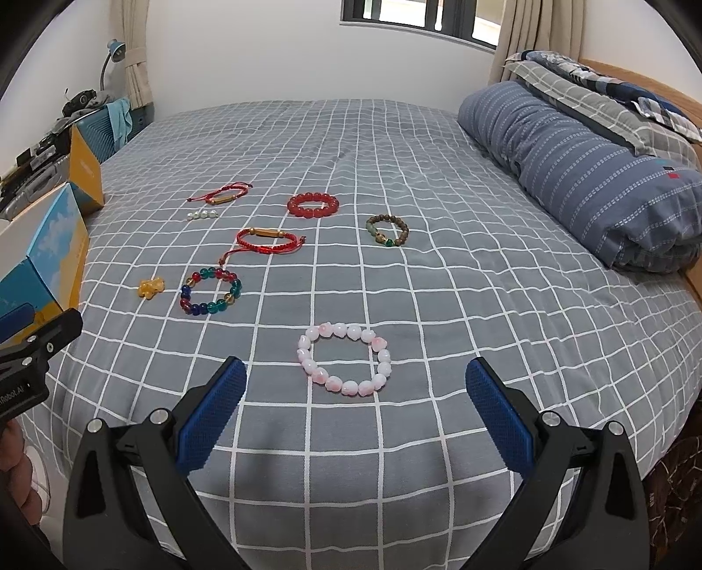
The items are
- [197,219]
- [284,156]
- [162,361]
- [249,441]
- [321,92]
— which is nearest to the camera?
[249,441]

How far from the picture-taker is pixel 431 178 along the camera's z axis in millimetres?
523

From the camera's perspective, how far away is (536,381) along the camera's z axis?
0.643 ft

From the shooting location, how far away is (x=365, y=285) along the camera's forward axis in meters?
0.269

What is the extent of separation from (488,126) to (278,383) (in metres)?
0.878

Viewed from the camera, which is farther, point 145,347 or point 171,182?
point 171,182

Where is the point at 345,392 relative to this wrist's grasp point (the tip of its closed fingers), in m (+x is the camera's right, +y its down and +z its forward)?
(-0.011, 0.041, 0.057)

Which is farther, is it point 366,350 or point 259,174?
point 259,174

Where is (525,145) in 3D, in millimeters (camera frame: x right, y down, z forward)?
(408, -344, 505)

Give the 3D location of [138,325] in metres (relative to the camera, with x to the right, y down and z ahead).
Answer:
(-0.224, 0.041, 0.206)

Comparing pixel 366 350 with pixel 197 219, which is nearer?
pixel 366 350

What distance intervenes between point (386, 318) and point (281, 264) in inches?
4.90

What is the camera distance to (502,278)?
0.978 ft

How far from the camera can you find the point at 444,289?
0.275 meters

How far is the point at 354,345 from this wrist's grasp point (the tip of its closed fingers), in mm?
94

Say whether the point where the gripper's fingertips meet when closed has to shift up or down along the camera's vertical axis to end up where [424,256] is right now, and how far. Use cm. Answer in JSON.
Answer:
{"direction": "up", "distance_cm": 7.0}

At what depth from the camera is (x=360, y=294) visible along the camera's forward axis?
0.260 metres

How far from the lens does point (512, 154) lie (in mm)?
589

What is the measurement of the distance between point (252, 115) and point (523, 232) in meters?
0.998

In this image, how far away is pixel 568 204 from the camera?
37.5 centimetres

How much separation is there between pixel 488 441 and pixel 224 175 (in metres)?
0.600

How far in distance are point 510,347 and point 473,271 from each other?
4.22 inches

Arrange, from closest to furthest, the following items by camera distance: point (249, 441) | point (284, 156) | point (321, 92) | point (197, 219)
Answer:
point (249, 441)
point (197, 219)
point (284, 156)
point (321, 92)

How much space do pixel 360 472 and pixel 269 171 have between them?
52.8 cm

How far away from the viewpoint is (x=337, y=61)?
848 mm

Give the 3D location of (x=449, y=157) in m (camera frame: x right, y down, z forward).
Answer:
(0.256, -0.362, 0.672)

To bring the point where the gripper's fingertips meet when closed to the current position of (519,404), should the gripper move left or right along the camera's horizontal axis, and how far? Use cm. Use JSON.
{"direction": "right", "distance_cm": 5.4}
